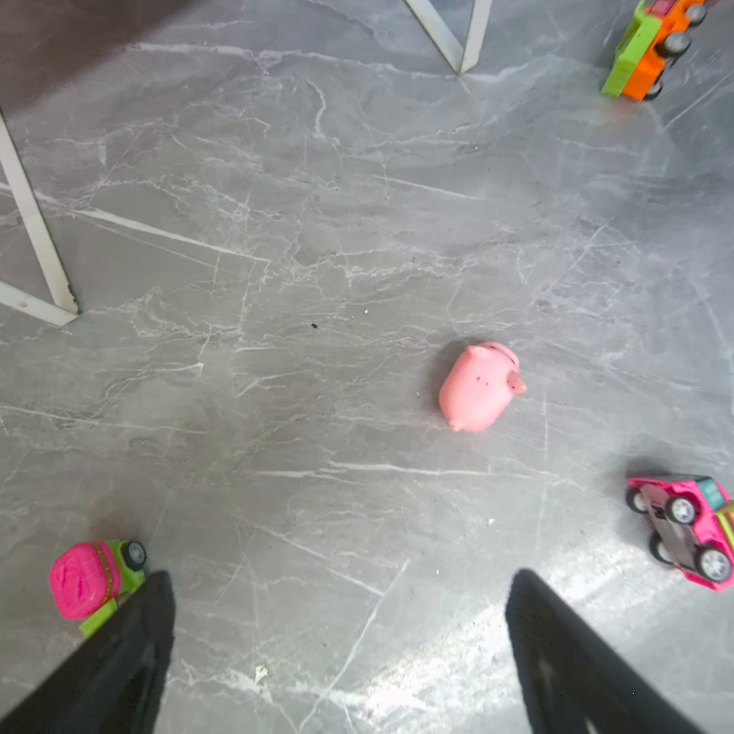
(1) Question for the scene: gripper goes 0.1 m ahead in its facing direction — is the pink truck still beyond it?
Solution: No.
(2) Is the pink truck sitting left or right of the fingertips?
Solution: Right.
